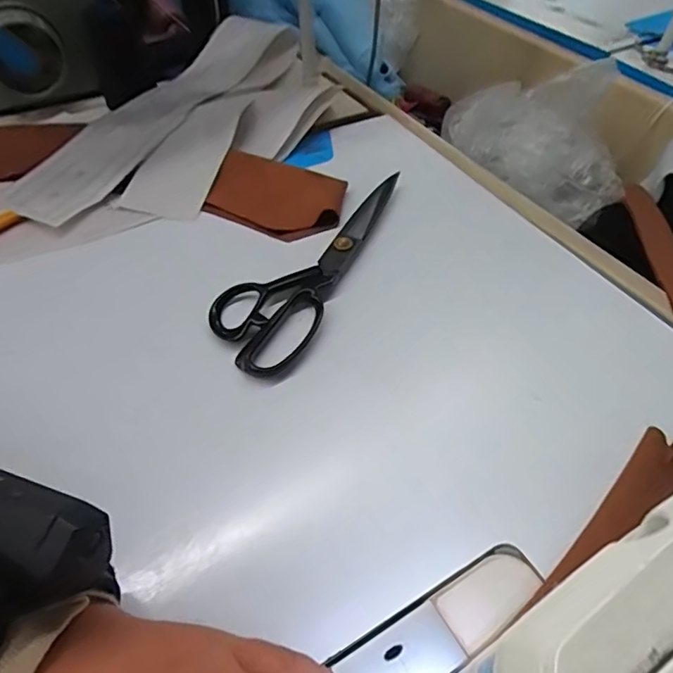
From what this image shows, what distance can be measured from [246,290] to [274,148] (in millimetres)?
207

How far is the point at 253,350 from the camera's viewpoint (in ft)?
1.292

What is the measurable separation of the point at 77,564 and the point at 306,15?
60.4 cm

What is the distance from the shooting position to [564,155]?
618 millimetres

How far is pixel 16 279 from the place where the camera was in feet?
1.501

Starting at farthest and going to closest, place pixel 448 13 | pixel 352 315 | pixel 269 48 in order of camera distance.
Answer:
pixel 448 13, pixel 269 48, pixel 352 315

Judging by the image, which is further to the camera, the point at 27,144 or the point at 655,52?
the point at 655,52

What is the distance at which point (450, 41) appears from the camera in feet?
3.224

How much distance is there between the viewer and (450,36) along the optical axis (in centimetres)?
97.4

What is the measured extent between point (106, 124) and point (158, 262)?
19.2 centimetres

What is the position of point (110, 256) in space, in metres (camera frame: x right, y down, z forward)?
(-0.200, -0.071, 0.472)

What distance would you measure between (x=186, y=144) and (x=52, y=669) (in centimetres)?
47.2

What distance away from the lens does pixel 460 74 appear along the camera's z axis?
99.8 centimetres

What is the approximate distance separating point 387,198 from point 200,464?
34.1cm

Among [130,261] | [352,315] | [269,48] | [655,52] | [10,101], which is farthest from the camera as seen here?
[655,52]

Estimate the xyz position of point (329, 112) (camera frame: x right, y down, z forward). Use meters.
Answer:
(-0.008, -0.254, 0.607)

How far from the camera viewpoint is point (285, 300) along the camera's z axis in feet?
1.414

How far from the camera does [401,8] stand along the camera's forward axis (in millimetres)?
1007

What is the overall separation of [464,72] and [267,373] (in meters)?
0.841

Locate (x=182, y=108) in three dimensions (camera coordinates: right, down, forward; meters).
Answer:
(-0.164, -0.243, 0.568)

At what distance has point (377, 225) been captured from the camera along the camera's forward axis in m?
0.514

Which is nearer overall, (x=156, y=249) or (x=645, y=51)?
(x=156, y=249)

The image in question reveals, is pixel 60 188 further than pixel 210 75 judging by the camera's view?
No
